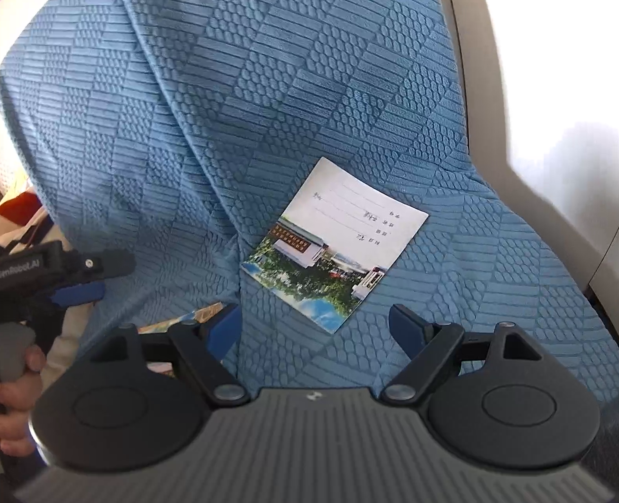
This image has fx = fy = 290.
**What's the camera's distance to point (192,37)? Round it.**
about 9 inches

**In this picture, how far from the camera is point (253,146)? Round it.**
about 13 inches

**Depth reading at point (463,177)? Round it.**
about 13 inches

**distance camera point (466,268)
Round it.**
about 10 inches

**does point (330,26) sit further than 20 inches away from the lens
(yes/no)**
no

**Length of the straight line joining point (192,37) and point (142,68)? Round it.**
about 3 inches

